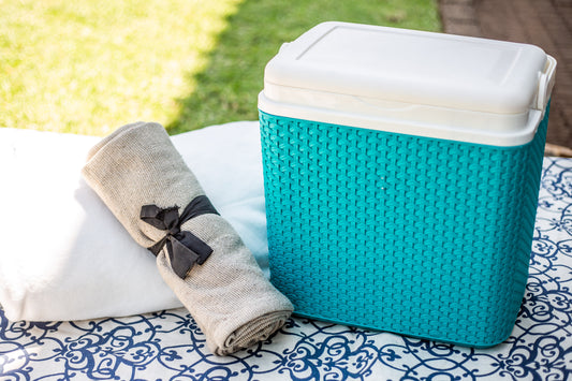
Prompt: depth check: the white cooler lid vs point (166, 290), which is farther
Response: point (166, 290)

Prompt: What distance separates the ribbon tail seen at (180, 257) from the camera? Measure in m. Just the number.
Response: 1.52

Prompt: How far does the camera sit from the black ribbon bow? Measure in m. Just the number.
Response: 1.54

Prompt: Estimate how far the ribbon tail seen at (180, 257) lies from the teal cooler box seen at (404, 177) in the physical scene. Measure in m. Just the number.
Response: 0.34

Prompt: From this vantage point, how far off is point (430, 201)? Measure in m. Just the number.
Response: 1.42

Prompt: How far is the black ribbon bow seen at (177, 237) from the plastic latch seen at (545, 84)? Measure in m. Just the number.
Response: 0.55

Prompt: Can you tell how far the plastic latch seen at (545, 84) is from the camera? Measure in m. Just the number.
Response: 1.39

